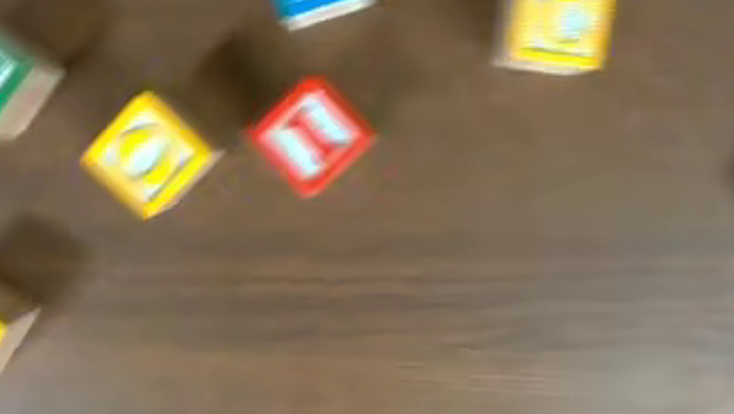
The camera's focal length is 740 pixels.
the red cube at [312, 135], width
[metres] I'd say 0.032 metres.
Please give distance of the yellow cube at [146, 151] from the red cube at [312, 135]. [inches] Estimated: 2.1 inches.
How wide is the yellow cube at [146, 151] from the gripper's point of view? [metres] Maybe 0.032 metres.
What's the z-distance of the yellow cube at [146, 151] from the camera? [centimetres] Looks like 24.1 centimetres.
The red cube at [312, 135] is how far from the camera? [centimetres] The red cube at [312, 135] sits about 24.5 centimetres away.
